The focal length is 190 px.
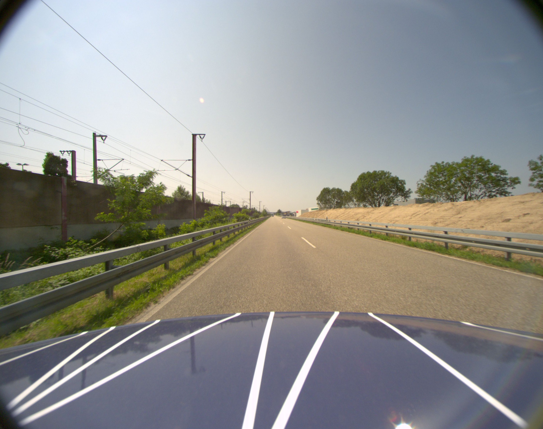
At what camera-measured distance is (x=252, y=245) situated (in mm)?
10475

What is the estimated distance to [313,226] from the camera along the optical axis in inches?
940

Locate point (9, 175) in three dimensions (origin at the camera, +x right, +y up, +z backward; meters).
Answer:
(-9.84, 1.53, -7.15)

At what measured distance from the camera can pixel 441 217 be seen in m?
12.2

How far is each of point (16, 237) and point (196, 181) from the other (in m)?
17.6

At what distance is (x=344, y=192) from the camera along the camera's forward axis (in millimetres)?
58927

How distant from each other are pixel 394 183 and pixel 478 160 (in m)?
16.4

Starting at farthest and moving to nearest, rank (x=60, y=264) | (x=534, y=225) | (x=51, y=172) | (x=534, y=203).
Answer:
(x=51, y=172)
(x=534, y=203)
(x=534, y=225)
(x=60, y=264)

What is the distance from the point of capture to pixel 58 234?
8.75 m

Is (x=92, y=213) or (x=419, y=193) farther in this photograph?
(x=419, y=193)

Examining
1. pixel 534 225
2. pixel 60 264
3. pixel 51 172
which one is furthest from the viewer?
pixel 51 172

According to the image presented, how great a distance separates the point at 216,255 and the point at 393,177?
41.0 m

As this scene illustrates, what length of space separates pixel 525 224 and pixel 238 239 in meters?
13.6

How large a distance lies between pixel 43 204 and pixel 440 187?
3935cm

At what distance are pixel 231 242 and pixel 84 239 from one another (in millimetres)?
7516

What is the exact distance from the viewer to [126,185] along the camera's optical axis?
7.77 meters

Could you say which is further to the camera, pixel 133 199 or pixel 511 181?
pixel 511 181

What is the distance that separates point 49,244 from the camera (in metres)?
8.22

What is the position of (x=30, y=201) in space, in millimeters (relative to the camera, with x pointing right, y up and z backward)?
(-9837, 604, -7761)

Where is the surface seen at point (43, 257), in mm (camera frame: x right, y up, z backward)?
(-8411, -1504, -7010)

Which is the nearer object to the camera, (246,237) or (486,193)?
(246,237)

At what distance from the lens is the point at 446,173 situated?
89.9 ft

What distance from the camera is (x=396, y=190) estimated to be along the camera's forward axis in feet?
141
